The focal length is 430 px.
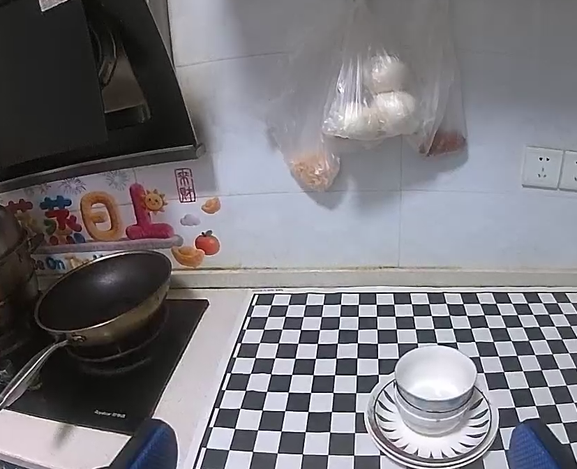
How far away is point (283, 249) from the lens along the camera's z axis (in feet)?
3.161

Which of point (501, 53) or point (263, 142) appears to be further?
point (263, 142)

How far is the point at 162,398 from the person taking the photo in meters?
0.695

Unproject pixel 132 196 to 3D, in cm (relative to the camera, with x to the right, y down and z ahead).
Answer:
(-36.8, -9.7, 96.1)

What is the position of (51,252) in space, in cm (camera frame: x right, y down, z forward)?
(-66.7, 2.7, 107.5)

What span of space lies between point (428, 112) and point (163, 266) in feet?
1.919

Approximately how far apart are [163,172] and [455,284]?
27.64 inches

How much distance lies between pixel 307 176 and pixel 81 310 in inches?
21.99

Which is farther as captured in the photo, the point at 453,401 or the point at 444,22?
the point at 444,22

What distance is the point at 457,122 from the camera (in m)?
0.744

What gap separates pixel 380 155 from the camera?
0.830 m

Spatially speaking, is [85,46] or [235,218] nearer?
[85,46]

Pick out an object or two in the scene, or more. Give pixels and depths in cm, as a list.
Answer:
- plates (433, 449): 51.3 cm
- stacked bowls (435, 386): 54.7 cm

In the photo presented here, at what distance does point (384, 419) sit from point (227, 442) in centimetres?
24.3

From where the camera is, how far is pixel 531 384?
2.018 feet

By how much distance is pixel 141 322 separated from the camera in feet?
2.440

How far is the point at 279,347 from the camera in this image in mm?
795

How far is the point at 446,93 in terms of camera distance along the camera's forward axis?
69.9cm
